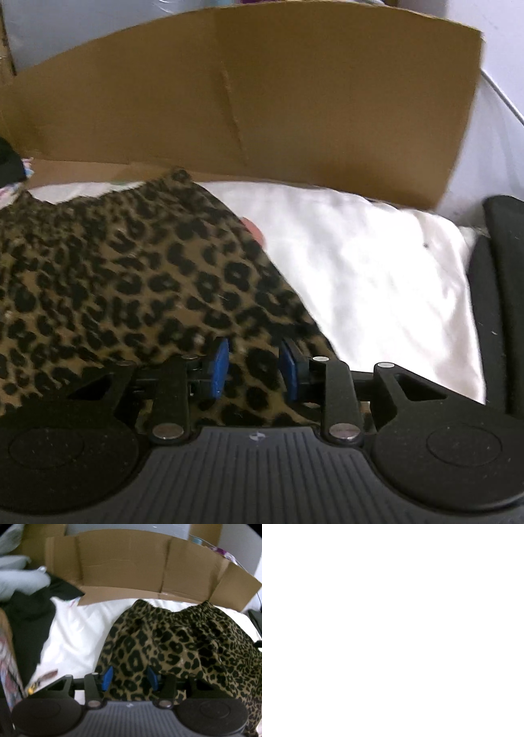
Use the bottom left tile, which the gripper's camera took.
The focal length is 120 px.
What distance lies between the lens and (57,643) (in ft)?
0.671

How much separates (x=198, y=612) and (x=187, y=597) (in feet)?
0.664

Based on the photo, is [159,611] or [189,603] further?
[189,603]

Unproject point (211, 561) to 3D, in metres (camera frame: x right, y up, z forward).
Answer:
(0.314, 0.292, 0.322)

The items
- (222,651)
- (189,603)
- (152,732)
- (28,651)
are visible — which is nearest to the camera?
(152,732)

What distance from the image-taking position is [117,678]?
18.5 centimetres

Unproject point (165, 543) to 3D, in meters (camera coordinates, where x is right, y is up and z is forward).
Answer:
(0.117, 0.319, 0.311)

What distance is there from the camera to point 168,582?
1.422 ft

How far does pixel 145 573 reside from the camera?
0.412m

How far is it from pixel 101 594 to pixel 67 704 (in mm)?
401

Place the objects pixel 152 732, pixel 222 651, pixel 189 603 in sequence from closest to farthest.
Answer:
pixel 152 732 < pixel 222 651 < pixel 189 603

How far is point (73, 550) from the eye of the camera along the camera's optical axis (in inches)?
12.42

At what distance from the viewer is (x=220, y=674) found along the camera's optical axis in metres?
0.191

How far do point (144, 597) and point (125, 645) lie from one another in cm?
25.2

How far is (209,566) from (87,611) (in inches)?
18.58

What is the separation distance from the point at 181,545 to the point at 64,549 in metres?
0.419

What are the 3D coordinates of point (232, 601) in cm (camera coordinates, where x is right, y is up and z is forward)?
(53.9, 18.7, 45.6)

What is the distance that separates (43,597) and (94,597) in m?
0.211

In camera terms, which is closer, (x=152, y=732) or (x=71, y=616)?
(x=152, y=732)

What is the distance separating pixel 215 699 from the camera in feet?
0.169

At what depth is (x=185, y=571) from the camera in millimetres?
387

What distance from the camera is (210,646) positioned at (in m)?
0.224

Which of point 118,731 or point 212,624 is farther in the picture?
point 212,624
